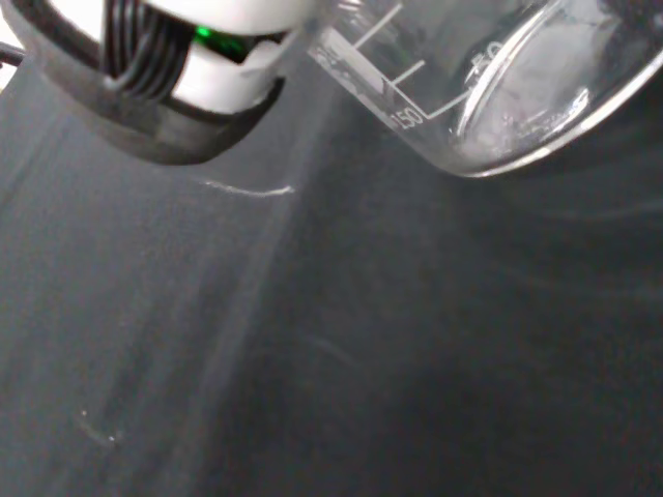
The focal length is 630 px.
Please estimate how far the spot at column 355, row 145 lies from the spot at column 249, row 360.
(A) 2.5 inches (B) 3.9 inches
A
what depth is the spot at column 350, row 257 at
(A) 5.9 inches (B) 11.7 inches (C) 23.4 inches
A
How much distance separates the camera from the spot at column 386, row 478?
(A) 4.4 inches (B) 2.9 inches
A
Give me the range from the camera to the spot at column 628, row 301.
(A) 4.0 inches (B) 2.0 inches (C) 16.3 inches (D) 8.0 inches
A
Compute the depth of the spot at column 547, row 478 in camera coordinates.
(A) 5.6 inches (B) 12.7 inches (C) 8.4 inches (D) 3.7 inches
D
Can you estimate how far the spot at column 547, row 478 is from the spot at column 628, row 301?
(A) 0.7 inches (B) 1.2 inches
B
